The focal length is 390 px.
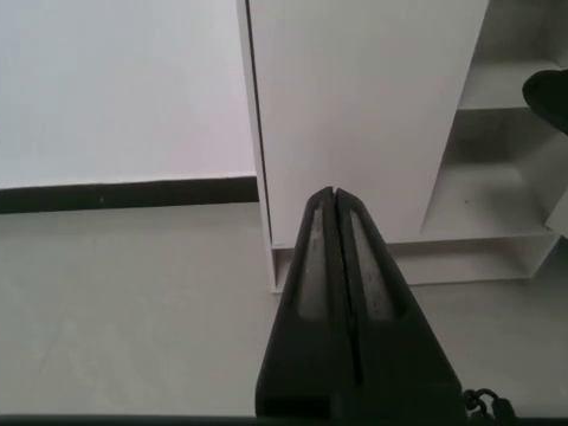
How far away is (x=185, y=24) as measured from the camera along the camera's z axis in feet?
1.768

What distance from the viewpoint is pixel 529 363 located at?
0.523 m

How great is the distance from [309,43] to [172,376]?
451 mm

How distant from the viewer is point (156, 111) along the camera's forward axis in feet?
2.034

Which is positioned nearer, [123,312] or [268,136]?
[268,136]

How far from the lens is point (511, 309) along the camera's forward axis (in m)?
0.580

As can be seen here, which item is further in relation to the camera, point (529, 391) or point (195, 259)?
point (195, 259)

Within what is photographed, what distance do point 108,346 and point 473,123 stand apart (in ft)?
2.229

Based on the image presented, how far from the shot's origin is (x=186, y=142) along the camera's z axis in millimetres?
657

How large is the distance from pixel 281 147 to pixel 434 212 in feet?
0.863

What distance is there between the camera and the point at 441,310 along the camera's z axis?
0.584m

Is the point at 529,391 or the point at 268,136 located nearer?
the point at 268,136

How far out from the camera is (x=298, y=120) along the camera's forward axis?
1.285 feet

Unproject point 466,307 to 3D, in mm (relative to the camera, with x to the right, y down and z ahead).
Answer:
(287, 148, 587)

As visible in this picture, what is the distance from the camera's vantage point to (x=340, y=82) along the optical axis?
1.201ft

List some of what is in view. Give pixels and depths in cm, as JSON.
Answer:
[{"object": "cabinet", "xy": [363, 107], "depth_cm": 38.5}]

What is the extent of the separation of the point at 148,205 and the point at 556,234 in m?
0.671

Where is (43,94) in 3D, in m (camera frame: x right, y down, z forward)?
(-0.366, -0.181, 0.598)
